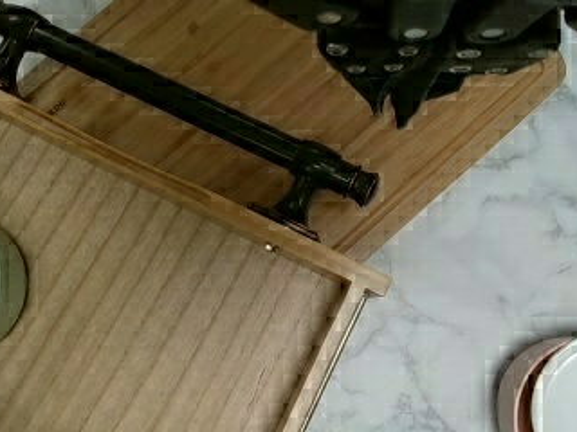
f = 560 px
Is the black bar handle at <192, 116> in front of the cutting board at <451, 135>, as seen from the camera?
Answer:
Yes
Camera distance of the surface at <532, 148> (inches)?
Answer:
In camera coordinates, the surface at <532, 148> has a depth of 17.8 in.
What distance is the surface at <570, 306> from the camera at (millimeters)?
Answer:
The surface at <570, 306> has a depth from the camera of 436 mm.
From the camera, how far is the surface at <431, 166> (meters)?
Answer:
The surface at <431, 166> appears at a camera distance of 0.437 m.
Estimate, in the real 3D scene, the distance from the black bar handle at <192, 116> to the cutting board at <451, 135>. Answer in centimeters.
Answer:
Measured in 3D, the distance from the black bar handle at <192, 116> to the cutting board at <451, 135> is 20.5 cm.
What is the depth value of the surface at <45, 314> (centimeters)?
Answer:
From the lens, the surface at <45, 314> is about 41.3 cm away.
